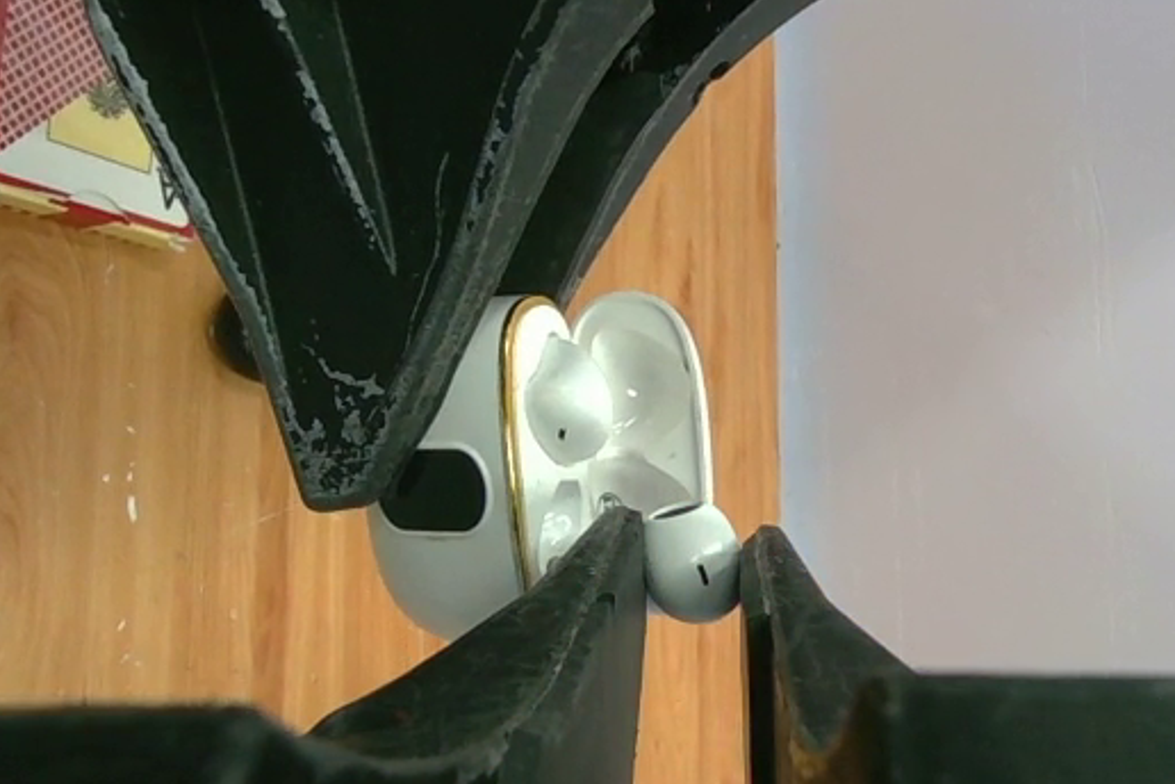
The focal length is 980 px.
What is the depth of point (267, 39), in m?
0.12
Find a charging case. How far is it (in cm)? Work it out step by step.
Pixel: (488, 509)
Endpoints: (370, 524), (695, 351)
Apparent size = √((695 - 370)² + (524 - 351)²) = 368 px
Physical size ≈ 5.6 cm
Depth = focal length · physical size / apparent size = 980 · 5.6 / 368 = 14.9 cm
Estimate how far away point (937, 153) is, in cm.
74.9
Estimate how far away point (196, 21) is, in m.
0.13
